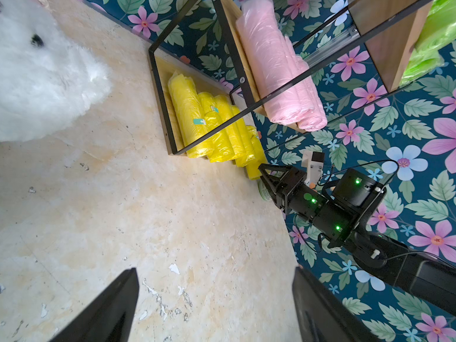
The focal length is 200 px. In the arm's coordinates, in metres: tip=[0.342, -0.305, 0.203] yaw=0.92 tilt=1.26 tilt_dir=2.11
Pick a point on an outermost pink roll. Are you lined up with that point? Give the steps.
Outermost pink roll: pixel (257, 26)
Going straight down, the gripper lands at: (77, 299)
Error right in the image ≈ 0.037 m
Error up in the image ≈ 0.277 m
Image right, in the arm's axes = (cos(yaw), sin(yaw)) = (cos(0.92), sin(0.92)) = (0.606, 0.796)
Image up, in the arm's axes = (-sin(yaw), cos(yaw)) = (-0.796, 0.606)
Move = error right × image right + error up × image up = 0.037 × (0.606, 0.796) + 0.277 × (-0.796, 0.606) = (-0.198, 0.197) m
Goal = tip + move = (0.342, -0.305) + (-0.198, 0.197) = (0.144, -0.108) m
Distance to move = √((-0.198)² + 0.197²) = 0.279 m
Lined up (within 0.02 m)? 0.279 ≥ 0.02, so no
